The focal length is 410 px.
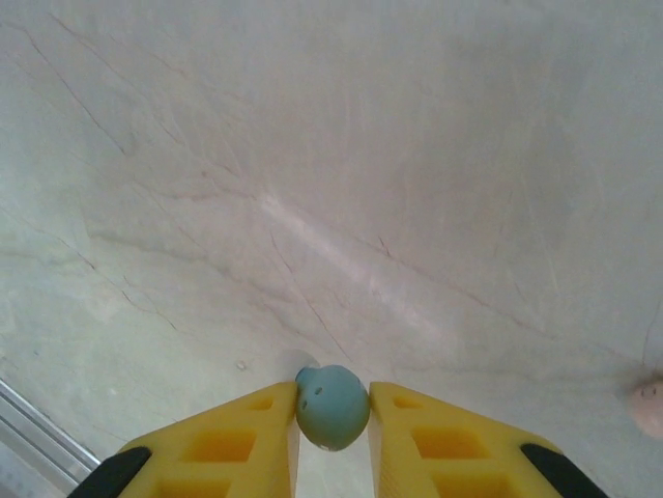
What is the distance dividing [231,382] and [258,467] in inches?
5.80

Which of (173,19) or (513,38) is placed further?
(173,19)

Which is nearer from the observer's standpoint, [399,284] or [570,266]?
[570,266]

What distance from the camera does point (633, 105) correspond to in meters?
0.103

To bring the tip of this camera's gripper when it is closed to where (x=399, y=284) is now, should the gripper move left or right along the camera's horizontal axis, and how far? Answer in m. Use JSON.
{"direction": "right", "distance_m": 0.025}

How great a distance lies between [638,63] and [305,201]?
10.1 cm

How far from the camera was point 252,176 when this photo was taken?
0.490 feet

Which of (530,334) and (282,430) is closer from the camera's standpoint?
(282,430)

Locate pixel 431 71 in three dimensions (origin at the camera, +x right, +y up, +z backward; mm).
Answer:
(30, 51, -116)

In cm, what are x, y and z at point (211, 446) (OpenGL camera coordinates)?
(-2.0, -3.4, -7.1)

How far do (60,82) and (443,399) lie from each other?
19.9cm

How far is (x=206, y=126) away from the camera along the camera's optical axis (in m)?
0.148

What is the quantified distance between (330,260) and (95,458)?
24.3cm

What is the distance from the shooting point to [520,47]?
106mm

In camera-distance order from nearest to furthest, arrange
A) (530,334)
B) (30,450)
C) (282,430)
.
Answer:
(282,430), (530,334), (30,450)

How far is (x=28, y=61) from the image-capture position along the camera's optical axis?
16.5 cm

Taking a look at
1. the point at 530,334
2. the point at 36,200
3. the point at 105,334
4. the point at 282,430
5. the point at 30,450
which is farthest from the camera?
the point at 30,450

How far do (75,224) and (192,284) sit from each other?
0.067 m

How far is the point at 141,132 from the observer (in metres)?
0.159

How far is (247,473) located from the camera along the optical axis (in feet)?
0.186

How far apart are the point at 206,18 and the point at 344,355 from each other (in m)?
0.132

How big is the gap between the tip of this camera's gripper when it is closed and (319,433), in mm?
11

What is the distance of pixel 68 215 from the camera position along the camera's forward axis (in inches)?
7.54

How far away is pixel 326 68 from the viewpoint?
12.6 centimetres

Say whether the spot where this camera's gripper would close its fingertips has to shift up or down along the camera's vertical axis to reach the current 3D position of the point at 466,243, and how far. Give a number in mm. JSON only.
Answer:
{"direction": "up", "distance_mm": 37}

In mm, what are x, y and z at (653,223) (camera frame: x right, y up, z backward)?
(90, 7, -111)

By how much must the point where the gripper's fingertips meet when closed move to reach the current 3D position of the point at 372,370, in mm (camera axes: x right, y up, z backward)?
(17, -14, -72)
